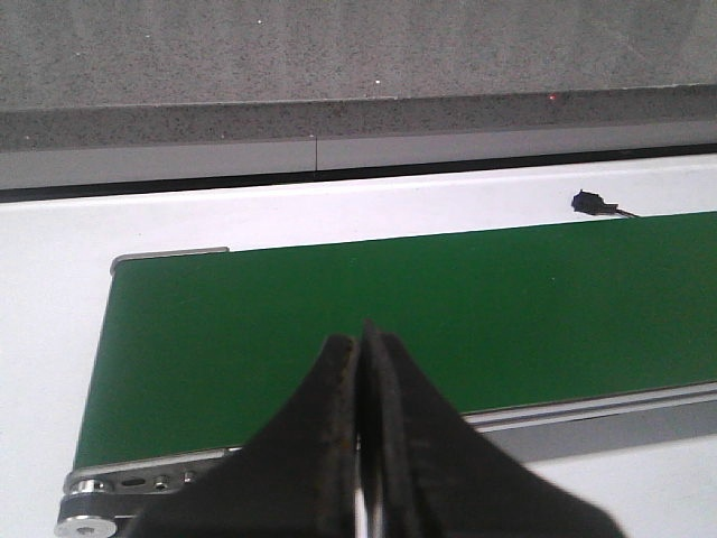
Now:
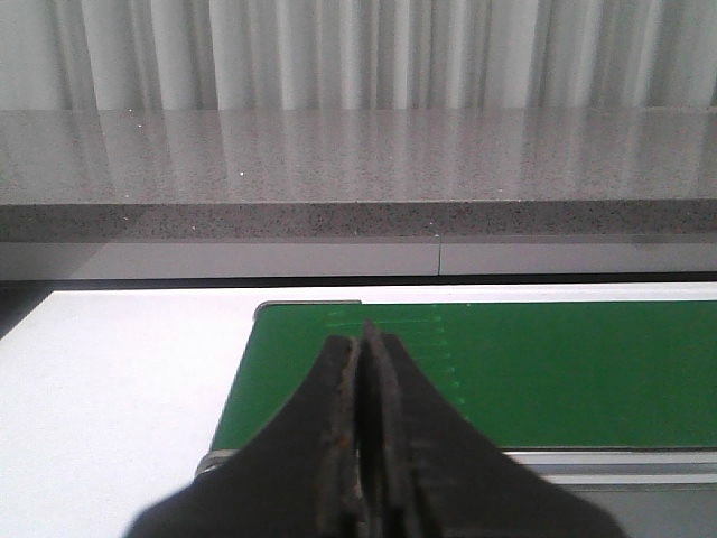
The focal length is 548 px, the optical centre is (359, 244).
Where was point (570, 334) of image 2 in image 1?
[431, 277]
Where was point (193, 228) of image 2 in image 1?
[26, 137]
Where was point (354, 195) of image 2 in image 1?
[217, 92]
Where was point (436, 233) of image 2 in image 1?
[310, 133]
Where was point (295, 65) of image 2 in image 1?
out of view
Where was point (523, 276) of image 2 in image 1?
[400, 168]
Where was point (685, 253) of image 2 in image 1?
[550, 140]
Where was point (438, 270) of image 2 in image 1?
[315, 167]
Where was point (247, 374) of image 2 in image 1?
[107, 360]
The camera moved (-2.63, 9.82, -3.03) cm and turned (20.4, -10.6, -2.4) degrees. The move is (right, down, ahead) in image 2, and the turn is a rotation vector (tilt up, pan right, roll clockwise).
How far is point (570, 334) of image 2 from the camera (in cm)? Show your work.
Same point in image 1: (431, 277)
Lens distortion: small
With the camera's turn undone = (431, 277) rotated by (-20.4, 10.6, 2.4) degrees = (545, 499)
Disparity in y = 499 - 334 = 165 px
Pixels from centre = 499 - 244 = 255 px
Depth = (focal length * move down - pixels from centre * move ahead) / disparity = (548 * 9.82 - 255 * (-3.03)) / 165 = (5381.36 - (-772.65)) / 165 = 6154.01 / 165 = 37.3 cm
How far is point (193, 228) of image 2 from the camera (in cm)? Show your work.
Same point in image 1: (26, 137)
Lens distortion: small
With the camera's turn undone = (26, 137) rotated by (-20.4, 10.6, 2.4) degrees = (155, 325)
Disparity in y = 325 - 228 = 97 px
Pixels from centre = 325 - 244 = 81 px
Depth = (focal length * move down - pixels from centre * move ahead) / disparity = (548 * 9.82 - 81 * (-3.03)) / 97 = (5381.36 - (-245.43)) / 97 = 5626.79 / 97 = 58.0 cm
